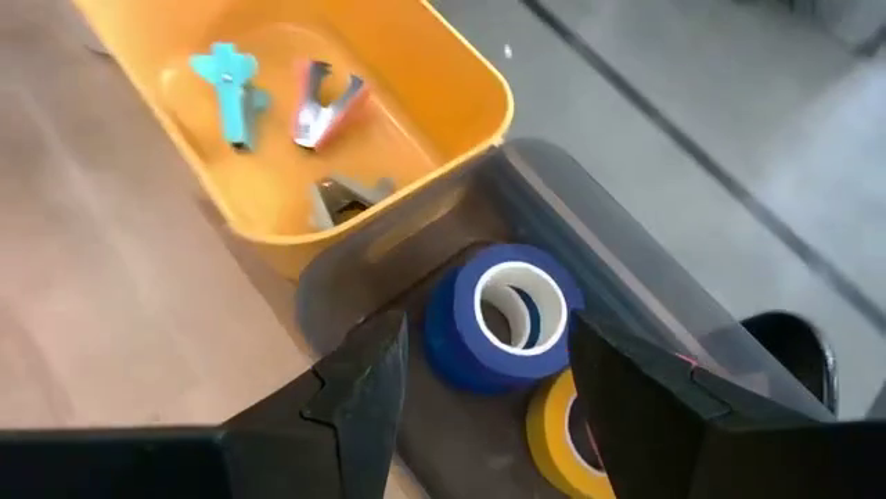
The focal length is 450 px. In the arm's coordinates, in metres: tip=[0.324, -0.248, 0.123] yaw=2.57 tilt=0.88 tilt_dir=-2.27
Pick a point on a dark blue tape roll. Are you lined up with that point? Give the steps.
Dark blue tape roll: at (500, 318)
Spot straight below the gripper: (435, 411)
Error right in the picture ≈ 0.035 m
Error up in the picture ≈ 0.049 m
Picture right, in the arm's axes = (cos(yaw), sin(yaw)) = (cos(2.57), sin(2.57)) = (-0.841, 0.541)
Picture up, in the arm's axes = (-sin(yaw), cos(yaw)) = (-0.541, -0.841)
Move = error right × picture right + error up × picture up = 0.035 × (-0.841, 0.541) + 0.049 × (-0.541, -0.841) = (-0.056, -0.022) m
Target = tip + move = (0.324, -0.248) + (-0.056, -0.022) = (0.268, -0.270) m
Distance to move = √((-0.056)² + (-0.022)²) = 0.060 m
Lined up (within 0.02 m)? 0.060 ≥ 0.02, so no
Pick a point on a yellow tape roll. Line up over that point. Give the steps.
Yellow tape roll: at (566, 444)
Spot straight below the gripper: (435, 411)
Error right in the picture ≈ 0.055 m
Error up in the picture ≈ -0.017 m
Picture right, in the arm's axes = (cos(yaw), sin(yaw)) = (cos(2.57), sin(2.57)) = (-0.841, 0.541)
Picture up, in the arm's axes = (-sin(yaw), cos(yaw)) = (-0.541, -0.841)
Move = error right × picture right + error up × picture up = 0.055 × (-0.841, 0.541) + (-0.017) × (-0.541, -0.841) = (-0.037, 0.044) m
Target = tip + move = (0.324, -0.248) + (-0.037, 0.044) = (0.287, -0.204) m
Distance to move = √((-0.037)² + 0.044²) = 0.057 m
Lined up already (within 0.02 m)? 0.057 ≥ 0.02, so no
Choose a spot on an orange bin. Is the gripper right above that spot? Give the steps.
Orange bin: at (414, 83)
Spot straight below the gripper: (435, 411)
Error right in the picture ≈ -0.021 m
Error up in the picture ≈ 0.181 m
Picture right, in the arm's axes = (cos(yaw), sin(yaw)) = (cos(2.57), sin(2.57)) = (-0.841, 0.541)
Picture up, in the arm's axes = (-sin(yaw), cos(yaw)) = (-0.541, -0.841)
Move = error right × picture right + error up × picture up = -0.021 × (-0.841, 0.541) + 0.181 × (-0.541, -0.841) = (-0.080, -0.164) m
Target = tip + move = (0.324, -0.248) + (-0.080, -0.164) = (0.244, -0.412) m
Distance to move = √((-0.080)² + (-0.164)²) = 0.182 m
Lined up (within 0.02 m)? 0.182 ≥ 0.02, so no
